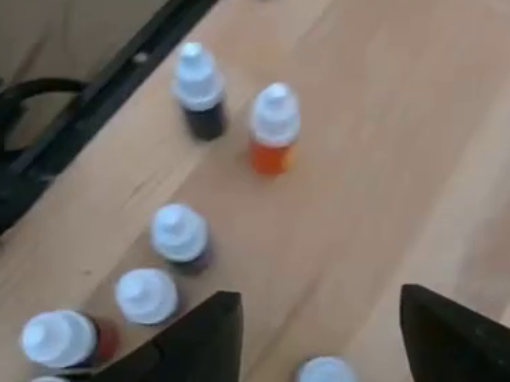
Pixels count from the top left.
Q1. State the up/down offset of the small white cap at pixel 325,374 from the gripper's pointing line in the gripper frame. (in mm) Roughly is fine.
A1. Down: 30mm

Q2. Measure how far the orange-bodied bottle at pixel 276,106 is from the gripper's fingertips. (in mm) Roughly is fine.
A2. 79mm

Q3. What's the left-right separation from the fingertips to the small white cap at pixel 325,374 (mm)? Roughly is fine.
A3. Right: 2mm

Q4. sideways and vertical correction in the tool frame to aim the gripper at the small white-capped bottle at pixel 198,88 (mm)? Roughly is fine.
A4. Left: 41mm; up: 45mm

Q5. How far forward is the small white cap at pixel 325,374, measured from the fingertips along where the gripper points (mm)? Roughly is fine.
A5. 10mm

